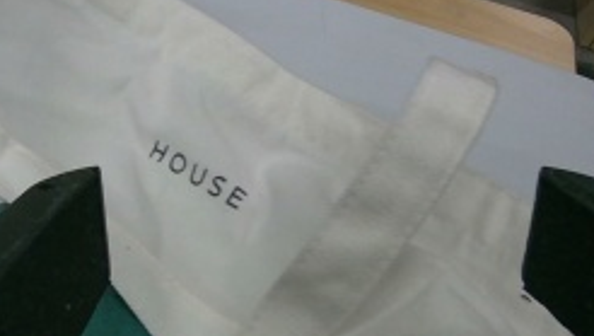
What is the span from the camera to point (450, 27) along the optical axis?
16.82 inches

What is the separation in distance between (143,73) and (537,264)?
221mm

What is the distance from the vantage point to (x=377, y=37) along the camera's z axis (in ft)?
1.218

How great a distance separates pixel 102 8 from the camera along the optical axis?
27.2cm

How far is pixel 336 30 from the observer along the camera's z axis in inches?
14.54

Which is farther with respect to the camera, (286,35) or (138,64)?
(286,35)

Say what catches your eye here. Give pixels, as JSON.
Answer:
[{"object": "strap", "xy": [365, 221]}]

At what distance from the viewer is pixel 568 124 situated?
13.70 inches

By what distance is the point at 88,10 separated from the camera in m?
0.269

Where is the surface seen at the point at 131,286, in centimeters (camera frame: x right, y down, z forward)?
(-6.8, 4.8, 21.2)

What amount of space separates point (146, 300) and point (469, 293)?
14.6 centimetres

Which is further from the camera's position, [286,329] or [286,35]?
[286,35]

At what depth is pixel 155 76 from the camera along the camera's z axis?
267 mm

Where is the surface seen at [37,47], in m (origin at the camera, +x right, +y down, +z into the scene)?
(-0.130, -0.060, 0.254)

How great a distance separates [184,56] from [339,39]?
0.129 meters

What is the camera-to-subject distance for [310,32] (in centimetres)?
36.4

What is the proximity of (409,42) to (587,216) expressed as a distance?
0.311 metres

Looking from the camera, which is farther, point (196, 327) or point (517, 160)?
point (517, 160)
